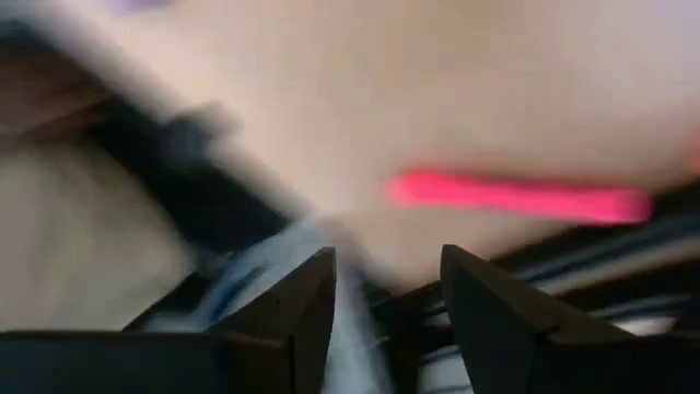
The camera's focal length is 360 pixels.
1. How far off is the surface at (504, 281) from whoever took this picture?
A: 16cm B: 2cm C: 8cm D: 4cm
C
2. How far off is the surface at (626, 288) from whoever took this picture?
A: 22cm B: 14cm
A
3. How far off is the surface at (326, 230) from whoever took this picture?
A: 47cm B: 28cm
B
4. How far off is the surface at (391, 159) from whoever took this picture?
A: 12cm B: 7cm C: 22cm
C
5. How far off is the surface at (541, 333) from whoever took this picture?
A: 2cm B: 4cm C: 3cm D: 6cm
D
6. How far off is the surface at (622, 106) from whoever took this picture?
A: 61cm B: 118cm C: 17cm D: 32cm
C
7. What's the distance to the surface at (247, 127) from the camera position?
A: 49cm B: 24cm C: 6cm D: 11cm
B
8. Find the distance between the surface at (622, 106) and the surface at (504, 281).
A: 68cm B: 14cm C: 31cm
B
